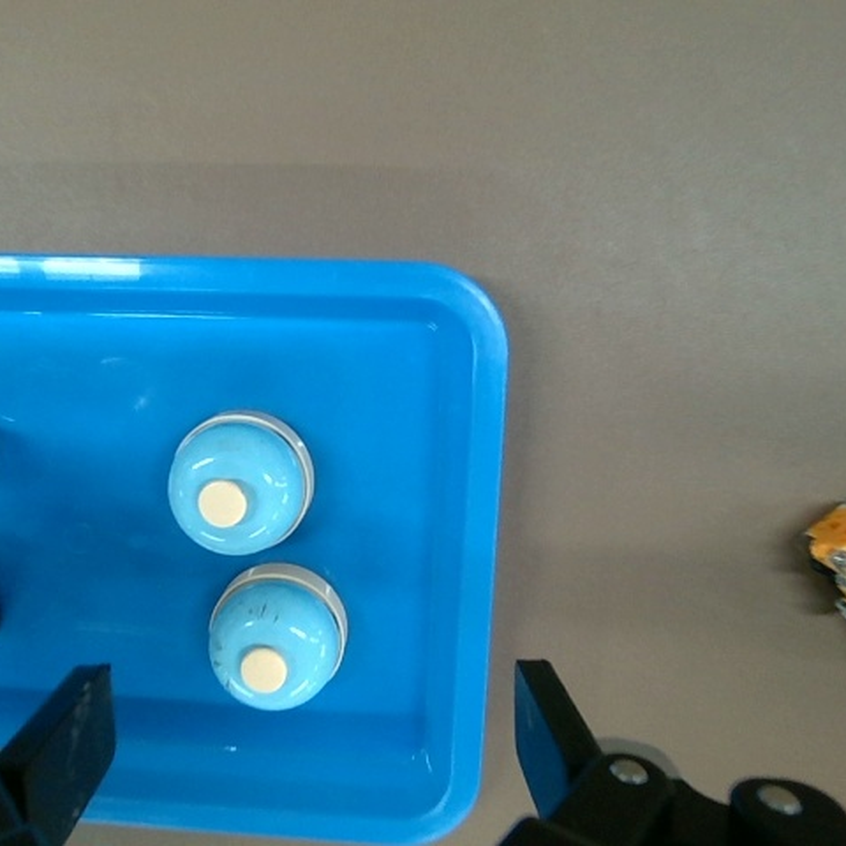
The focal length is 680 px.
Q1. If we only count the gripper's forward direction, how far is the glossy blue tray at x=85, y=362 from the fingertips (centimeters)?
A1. 16.2

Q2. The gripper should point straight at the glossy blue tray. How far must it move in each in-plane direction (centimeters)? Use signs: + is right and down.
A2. -11.4, -7.1

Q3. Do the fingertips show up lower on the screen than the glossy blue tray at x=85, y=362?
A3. yes

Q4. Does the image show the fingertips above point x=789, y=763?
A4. yes

